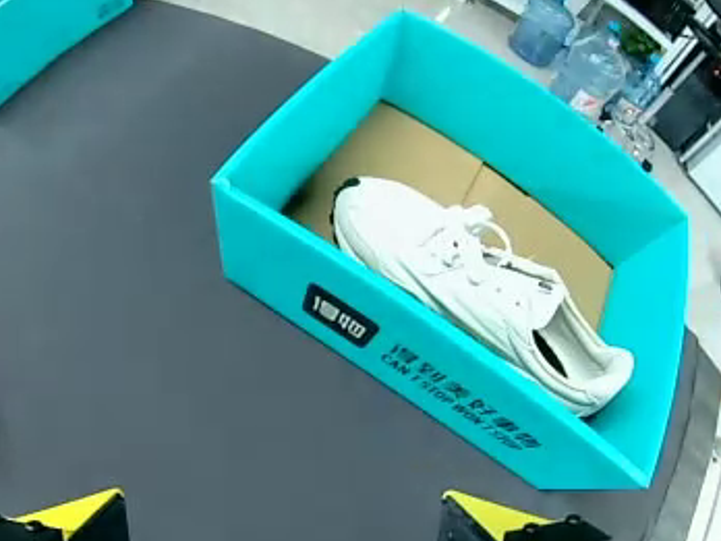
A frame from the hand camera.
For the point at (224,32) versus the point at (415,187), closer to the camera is the point at (415,187).
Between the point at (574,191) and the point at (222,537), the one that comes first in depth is the point at (222,537).
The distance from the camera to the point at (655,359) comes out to 31.9 cm.
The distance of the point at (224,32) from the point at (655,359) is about 63.8 cm.
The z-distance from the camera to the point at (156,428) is 30.8 cm.
